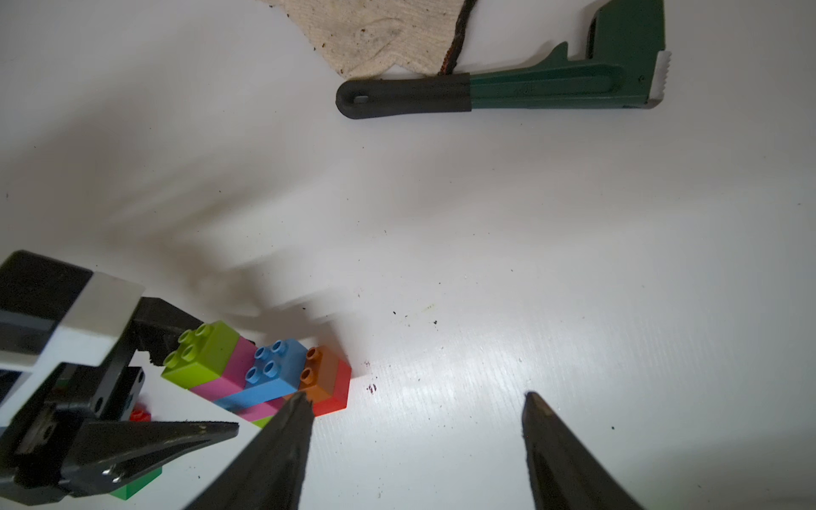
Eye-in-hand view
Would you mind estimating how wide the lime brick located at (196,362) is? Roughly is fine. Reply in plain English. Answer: 4 centimetres wide.
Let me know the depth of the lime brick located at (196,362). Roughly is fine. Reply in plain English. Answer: Its depth is about 19 centimetres.
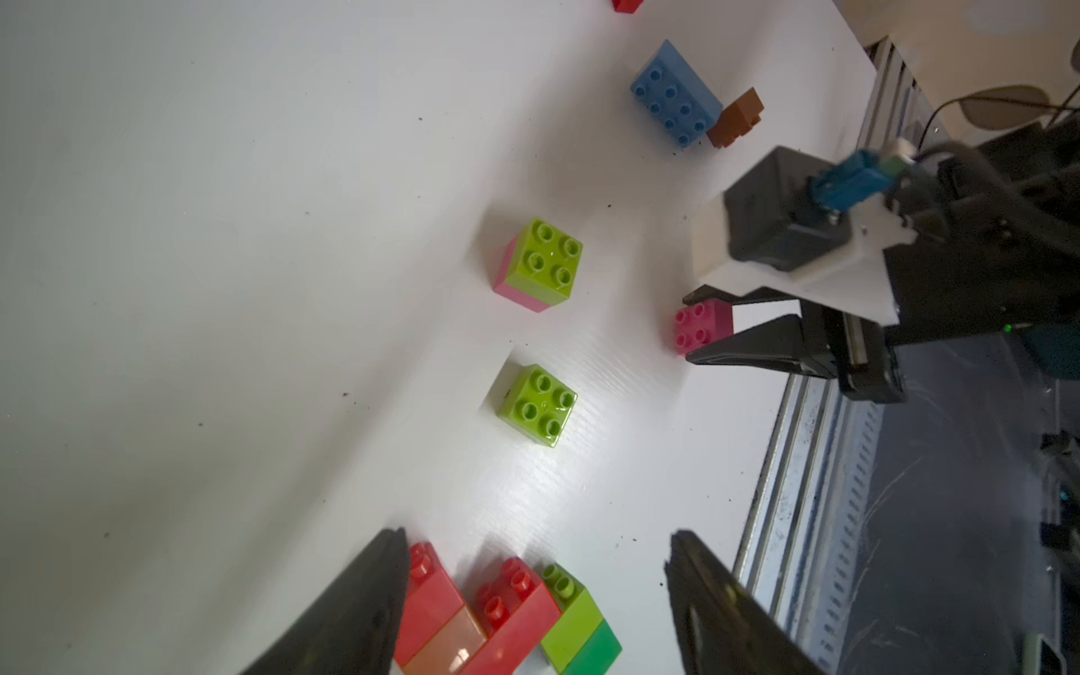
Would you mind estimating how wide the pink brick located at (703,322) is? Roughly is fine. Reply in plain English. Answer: 3 centimetres wide.
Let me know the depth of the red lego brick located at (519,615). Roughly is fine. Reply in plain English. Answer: Its depth is about 17 centimetres.
